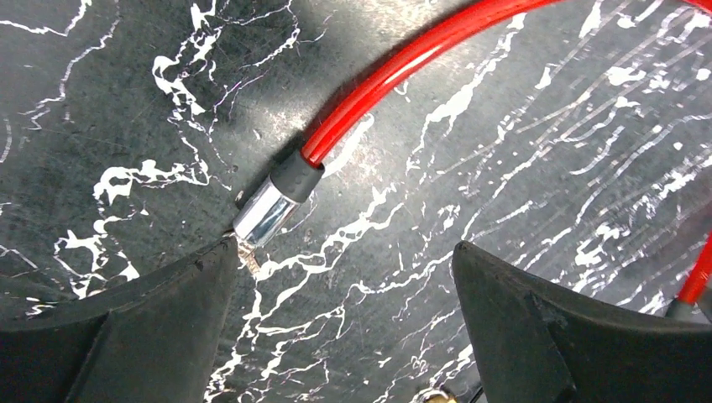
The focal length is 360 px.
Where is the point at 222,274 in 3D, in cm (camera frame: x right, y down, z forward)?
(-4.7, 2.6, 13.4)

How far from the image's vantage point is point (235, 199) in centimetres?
21.7

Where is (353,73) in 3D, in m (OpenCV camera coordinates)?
(0.002, -0.067, 0.185)

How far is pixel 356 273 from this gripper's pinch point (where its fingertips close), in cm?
12.2

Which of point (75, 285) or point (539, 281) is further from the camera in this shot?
point (75, 285)

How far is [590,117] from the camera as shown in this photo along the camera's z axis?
8.66 inches

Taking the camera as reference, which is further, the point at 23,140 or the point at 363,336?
the point at 363,336

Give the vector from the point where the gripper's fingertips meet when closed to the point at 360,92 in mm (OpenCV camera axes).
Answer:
(8, -72, 26)

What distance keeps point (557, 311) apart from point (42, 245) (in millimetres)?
269

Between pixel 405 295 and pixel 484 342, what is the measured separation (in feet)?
0.578

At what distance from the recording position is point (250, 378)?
0.323m

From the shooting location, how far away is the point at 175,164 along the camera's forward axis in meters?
0.199

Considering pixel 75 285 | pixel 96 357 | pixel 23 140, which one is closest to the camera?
pixel 96 357

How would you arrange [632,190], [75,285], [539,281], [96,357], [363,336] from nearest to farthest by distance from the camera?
[96,357], [539,281], [75,285], [632,190], [363,336]

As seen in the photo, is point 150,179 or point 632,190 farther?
point 632,190

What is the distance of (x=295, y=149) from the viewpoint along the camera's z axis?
0.670 feet

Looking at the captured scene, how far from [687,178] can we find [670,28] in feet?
0.407

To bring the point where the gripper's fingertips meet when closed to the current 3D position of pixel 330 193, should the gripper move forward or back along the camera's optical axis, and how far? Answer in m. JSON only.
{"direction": "forward", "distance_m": 0.075}

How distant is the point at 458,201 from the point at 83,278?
25.1 centimetres

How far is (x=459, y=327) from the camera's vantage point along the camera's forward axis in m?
0.324

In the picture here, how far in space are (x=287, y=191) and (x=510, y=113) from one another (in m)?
0.136

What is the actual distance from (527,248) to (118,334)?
0.905 ft

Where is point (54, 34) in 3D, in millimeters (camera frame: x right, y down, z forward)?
(-129, -75, 157)

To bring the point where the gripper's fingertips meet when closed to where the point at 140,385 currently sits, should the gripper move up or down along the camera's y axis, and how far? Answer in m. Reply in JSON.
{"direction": "down", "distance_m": 0.023}

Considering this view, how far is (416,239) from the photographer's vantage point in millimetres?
256

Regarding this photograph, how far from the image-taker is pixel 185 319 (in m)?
0.103

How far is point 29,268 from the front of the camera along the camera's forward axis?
0.735 ft
